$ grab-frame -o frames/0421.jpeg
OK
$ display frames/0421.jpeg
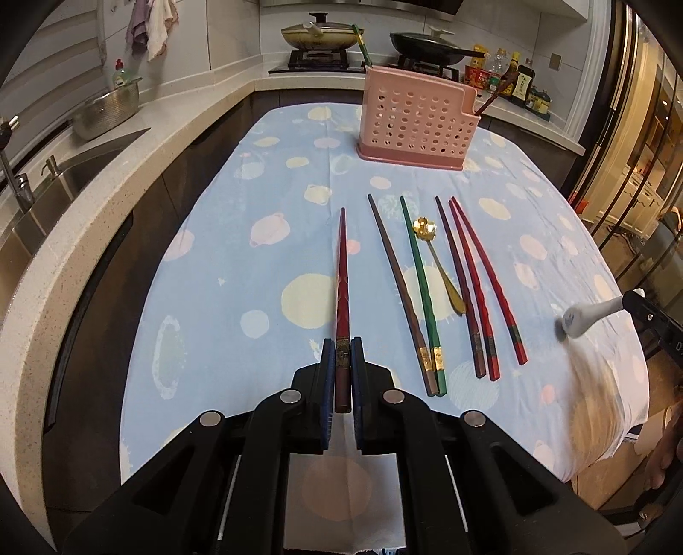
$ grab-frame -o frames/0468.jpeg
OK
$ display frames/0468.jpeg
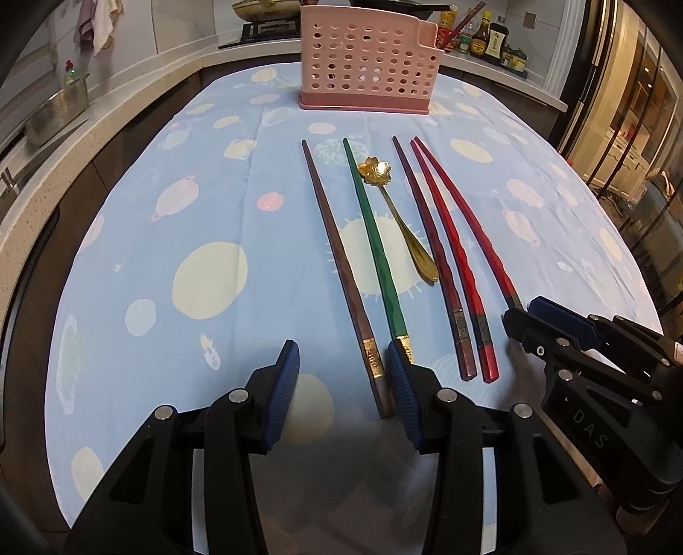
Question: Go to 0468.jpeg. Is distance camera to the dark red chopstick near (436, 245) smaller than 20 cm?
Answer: Yes

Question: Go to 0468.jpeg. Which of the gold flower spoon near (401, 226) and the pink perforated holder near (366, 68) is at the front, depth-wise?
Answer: gold flower spoon

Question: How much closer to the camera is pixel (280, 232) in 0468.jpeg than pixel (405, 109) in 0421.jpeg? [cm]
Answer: 14

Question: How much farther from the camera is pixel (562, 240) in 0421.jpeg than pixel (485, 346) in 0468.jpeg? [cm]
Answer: 19

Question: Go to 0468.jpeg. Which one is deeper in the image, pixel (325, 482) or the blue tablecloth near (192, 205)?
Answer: blue tablecloth near (192, 205)

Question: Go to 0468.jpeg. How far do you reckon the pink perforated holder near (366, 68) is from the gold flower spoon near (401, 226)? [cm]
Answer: 23

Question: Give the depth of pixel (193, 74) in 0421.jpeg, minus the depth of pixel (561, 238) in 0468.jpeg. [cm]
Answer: 36

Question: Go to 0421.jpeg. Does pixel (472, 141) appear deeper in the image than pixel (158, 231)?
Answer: Yes

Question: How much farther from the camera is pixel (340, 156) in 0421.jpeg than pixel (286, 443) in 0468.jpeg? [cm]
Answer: 28

